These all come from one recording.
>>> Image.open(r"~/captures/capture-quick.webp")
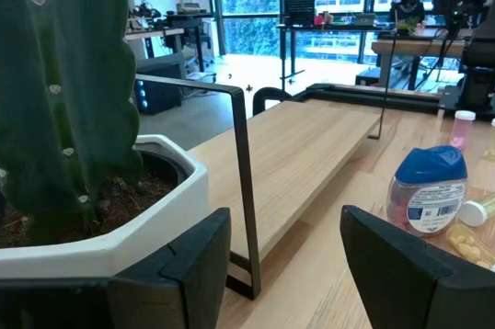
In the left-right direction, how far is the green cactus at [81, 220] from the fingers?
left 10.3 centimetres
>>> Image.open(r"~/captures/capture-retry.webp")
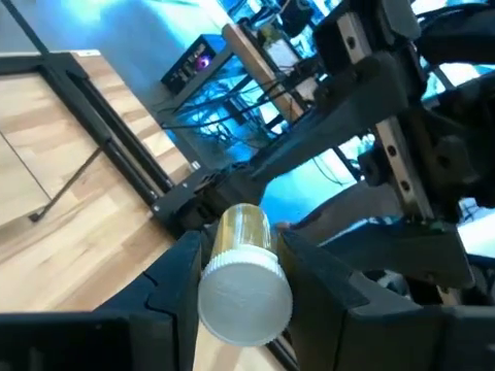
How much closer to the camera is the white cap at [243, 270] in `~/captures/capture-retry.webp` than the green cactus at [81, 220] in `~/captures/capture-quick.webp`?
7.7 centimetres
